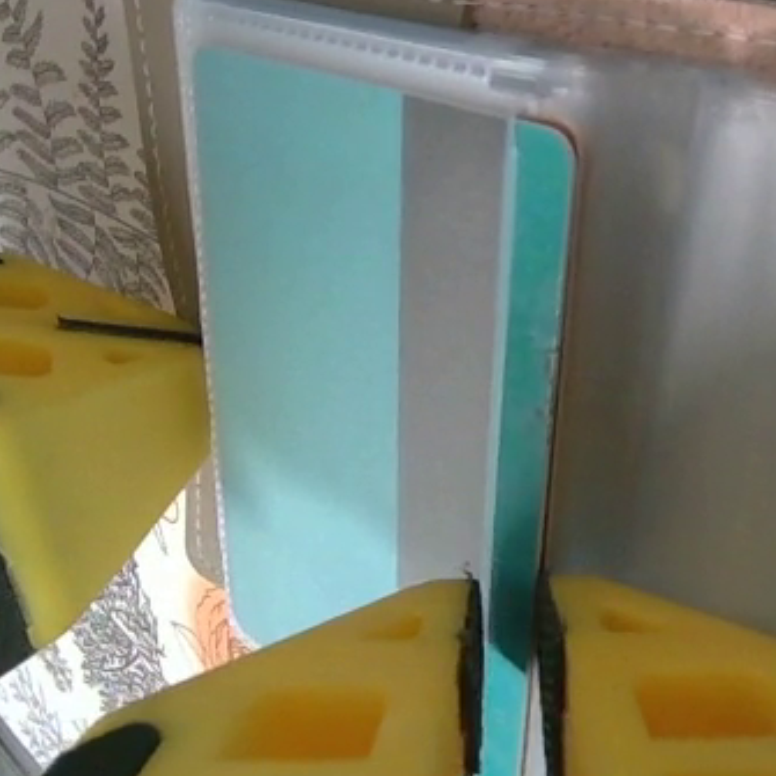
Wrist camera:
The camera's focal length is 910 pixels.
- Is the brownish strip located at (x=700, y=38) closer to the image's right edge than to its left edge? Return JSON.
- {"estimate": "yes"}
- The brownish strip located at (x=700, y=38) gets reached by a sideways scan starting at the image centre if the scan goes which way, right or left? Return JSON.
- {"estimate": "right"}
